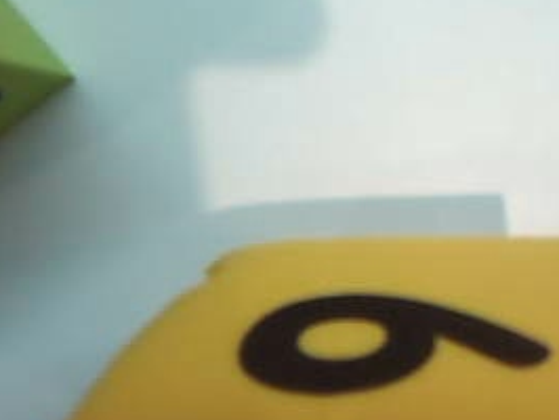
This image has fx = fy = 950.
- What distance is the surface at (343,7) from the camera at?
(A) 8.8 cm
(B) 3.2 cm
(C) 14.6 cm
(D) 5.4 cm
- (C)
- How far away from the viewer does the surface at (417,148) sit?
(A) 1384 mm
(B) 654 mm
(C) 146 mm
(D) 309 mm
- (C)
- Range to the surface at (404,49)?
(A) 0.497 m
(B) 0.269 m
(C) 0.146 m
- (C)
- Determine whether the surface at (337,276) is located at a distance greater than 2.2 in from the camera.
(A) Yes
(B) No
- (A)
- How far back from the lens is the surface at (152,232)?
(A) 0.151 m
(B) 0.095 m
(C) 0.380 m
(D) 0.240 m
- (A)
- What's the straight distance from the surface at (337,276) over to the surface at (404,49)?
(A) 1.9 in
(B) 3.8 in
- (A)
